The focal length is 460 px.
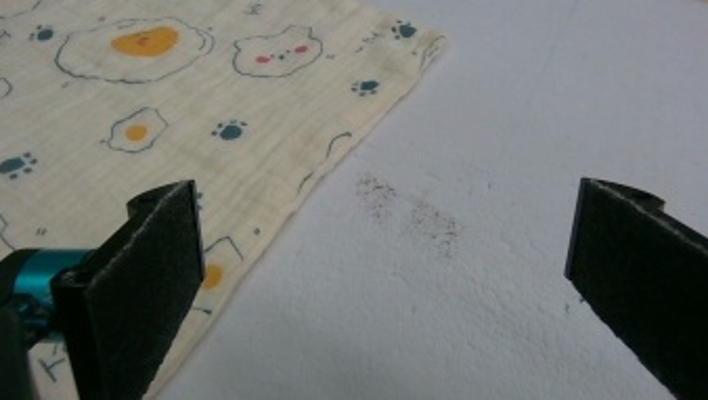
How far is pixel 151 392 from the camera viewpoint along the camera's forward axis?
0.462ft

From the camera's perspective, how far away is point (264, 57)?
262 mm

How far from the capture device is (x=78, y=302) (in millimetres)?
61

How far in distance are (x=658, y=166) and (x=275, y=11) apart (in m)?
0.238

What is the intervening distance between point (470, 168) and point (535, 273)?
0.186ft

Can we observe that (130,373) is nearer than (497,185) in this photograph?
Yes

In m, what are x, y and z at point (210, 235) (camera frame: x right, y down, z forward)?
(-0.057, 0.014, 0.180)

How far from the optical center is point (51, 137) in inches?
8.34

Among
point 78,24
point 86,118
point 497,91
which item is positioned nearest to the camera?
point 86,118

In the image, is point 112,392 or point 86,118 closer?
point 112,392

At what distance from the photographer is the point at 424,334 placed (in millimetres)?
158

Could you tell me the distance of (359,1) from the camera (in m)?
0.312

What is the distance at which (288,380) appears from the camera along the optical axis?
5.74 inches

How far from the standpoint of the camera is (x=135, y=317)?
7.2cm

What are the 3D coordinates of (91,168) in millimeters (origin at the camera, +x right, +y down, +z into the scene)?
(-119, -14, 200)

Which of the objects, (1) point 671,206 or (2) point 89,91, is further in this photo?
(2) point 89,91

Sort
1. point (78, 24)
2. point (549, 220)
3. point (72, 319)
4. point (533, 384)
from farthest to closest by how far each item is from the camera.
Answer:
point (78, 24), point (549, 220), point (533, 384), point (72, 319)

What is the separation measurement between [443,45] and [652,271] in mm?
228

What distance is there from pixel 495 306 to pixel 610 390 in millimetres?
42

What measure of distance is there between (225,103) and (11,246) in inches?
4.47

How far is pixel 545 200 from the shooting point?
201mm

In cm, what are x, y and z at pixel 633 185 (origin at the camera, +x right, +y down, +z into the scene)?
(12.5, -0.7, 20.8)

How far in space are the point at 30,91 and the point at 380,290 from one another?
214 mm
